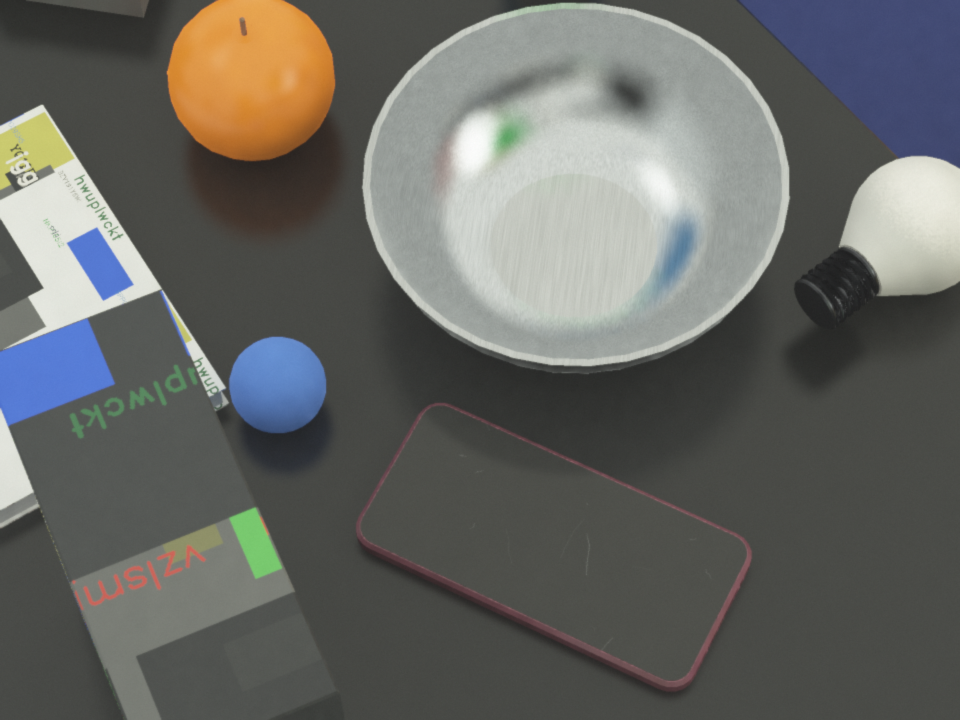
Depth of the ball at (277, 385) from the viewer in centimeters? Number only. -> 105.8
distance from camera to the bulb at (890, 241) in centimeters? Number only. -> 107.3
What's the camera depth reading for the phone at (555, 546) in centimeters? Number only. -> 105.5
Give the depth of the spot at pixel (604, 147) relative to the camera. [centimeters] Number only. -> 114.5
What's the depth to the spot at pixel (476, 185) in centimeters? Number only. -> 113.6
Camera distance of the spot at pixel (11, 341) in centimeters? Number only. -> 109.6
Work out how far the bowl at (576, 186) is from the camera's viewpoint. [centimeters] Number only. -> 113.9
